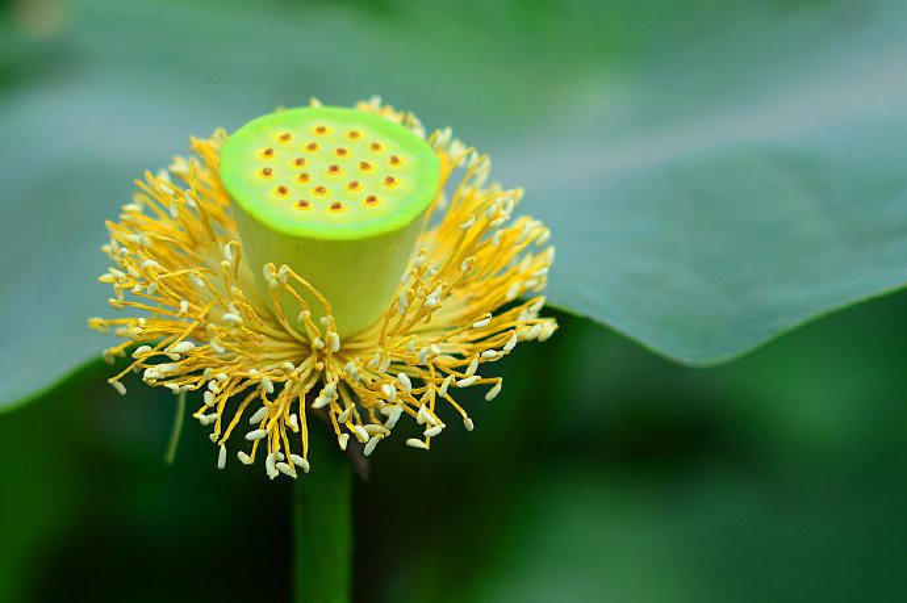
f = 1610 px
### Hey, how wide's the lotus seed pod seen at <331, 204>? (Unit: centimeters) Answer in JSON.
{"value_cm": 3.5}

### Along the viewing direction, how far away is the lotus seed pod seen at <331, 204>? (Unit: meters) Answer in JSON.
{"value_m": 0.254}

